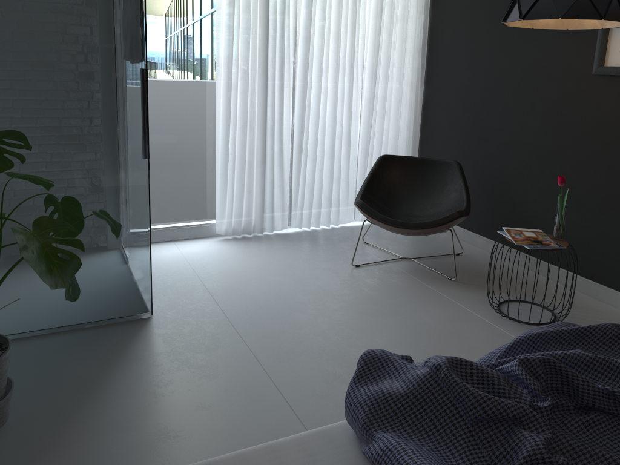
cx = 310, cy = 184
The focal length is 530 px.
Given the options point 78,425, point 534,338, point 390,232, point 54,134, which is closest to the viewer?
point 534,338

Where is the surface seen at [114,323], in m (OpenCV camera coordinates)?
(-0.99, 0.70, 2.72)

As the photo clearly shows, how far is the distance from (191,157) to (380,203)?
4.73 feet

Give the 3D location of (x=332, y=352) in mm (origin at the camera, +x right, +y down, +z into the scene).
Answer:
(104, 789, 2522)

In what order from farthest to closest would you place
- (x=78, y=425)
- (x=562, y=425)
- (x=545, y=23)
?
1. (x=545, y=23)
2. (x=78, y=425)
3. (x=562, y=425)

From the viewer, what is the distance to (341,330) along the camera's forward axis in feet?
8.96

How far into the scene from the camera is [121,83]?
2.50m

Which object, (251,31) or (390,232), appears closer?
(251,31)

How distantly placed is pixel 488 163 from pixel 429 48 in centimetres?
118

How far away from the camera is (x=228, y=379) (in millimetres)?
2265

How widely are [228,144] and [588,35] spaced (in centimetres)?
245

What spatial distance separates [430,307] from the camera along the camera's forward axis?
305 cm

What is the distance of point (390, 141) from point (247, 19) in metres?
1.62

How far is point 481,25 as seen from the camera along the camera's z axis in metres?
3.99

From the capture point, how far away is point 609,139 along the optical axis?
3128 millimetres

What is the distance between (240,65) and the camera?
3.93 metres

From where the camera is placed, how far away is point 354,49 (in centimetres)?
421

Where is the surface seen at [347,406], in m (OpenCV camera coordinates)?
(0.09, 0.52, 1.26)

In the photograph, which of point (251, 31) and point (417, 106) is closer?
point (251, 31)

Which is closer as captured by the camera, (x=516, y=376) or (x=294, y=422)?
(x=516, y=376)

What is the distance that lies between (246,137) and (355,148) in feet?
3.18

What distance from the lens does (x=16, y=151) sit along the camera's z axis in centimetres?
237

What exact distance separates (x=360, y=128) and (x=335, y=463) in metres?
3.43
